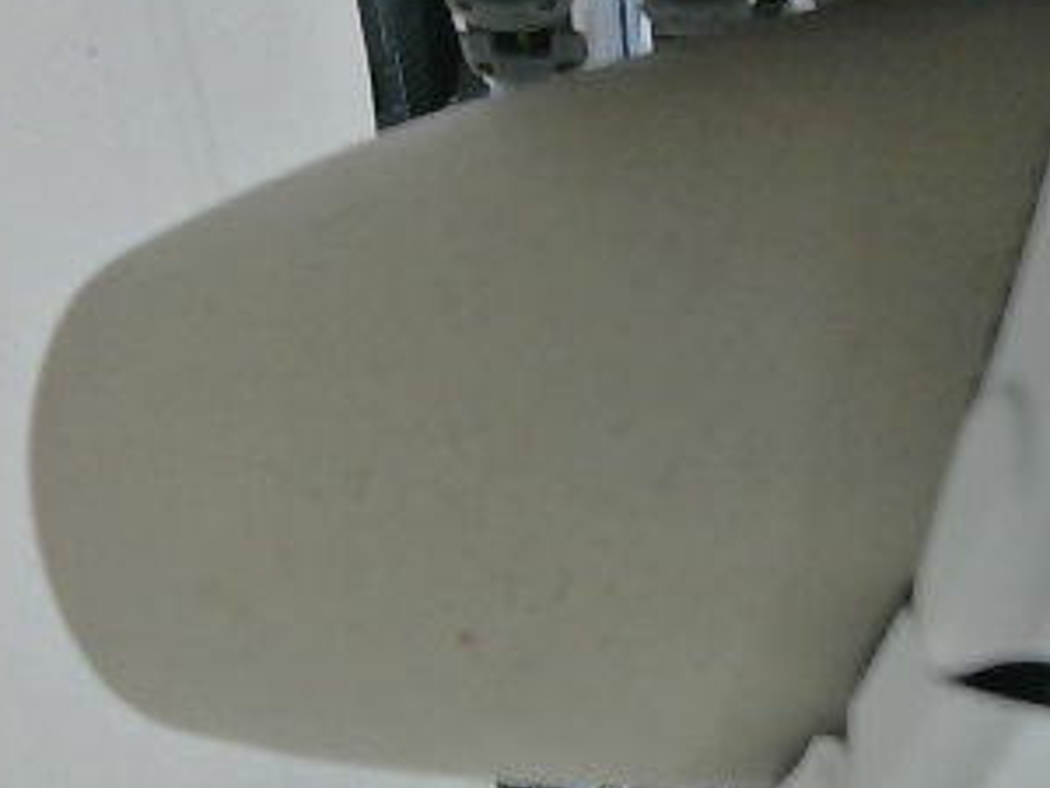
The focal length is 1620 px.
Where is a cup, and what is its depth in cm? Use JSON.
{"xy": [544, 443], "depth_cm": 11.4}
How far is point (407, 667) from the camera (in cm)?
12.2
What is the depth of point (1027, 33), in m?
0.108
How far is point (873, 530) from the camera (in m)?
0.106
